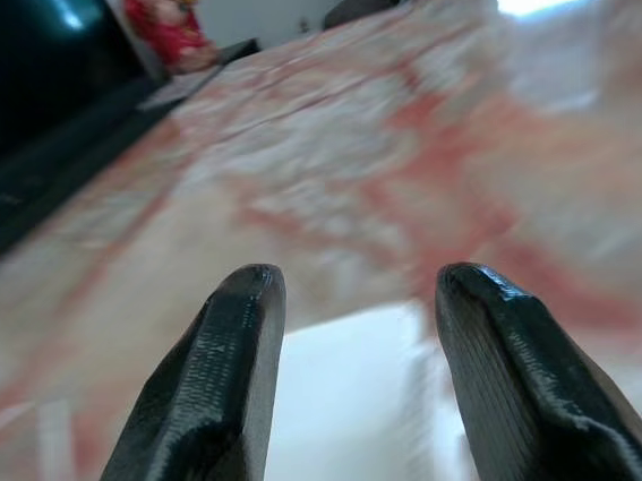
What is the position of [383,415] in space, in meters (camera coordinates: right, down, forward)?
(0.022, 0.061, 0.159)

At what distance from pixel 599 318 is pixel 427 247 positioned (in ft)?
0.277

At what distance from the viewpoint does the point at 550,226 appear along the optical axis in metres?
0.208

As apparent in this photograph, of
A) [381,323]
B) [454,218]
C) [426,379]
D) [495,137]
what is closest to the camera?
[426,379]

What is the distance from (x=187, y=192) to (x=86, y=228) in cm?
10.5

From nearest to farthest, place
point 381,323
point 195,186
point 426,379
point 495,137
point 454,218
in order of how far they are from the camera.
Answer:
point 426,379 < point 381,323 < point 454,218 < point 495,137 < point 195,186

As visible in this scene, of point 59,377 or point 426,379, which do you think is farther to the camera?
point 59,377

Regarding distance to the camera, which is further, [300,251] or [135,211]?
[135,211]

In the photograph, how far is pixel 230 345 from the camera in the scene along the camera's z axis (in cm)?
6.6

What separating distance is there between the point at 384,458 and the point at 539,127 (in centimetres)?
22.3

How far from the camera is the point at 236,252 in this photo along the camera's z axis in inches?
11.30

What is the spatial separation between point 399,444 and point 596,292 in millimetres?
95

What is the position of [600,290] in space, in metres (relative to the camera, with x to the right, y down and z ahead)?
(0.107, 0.019, 0.172)

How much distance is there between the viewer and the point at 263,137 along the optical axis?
439 mm

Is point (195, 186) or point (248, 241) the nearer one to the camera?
point (248, 241)

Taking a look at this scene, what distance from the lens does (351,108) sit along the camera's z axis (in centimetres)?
41.5

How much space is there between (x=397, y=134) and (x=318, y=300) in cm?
16.8

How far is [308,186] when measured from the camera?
32.3 cm

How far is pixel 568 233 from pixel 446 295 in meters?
0.134

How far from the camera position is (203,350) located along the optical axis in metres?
0.066

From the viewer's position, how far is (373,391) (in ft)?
0.554

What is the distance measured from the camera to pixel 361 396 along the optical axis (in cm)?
16.9

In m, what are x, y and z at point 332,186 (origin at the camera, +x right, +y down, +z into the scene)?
(0.008, -0.037, 0.311)
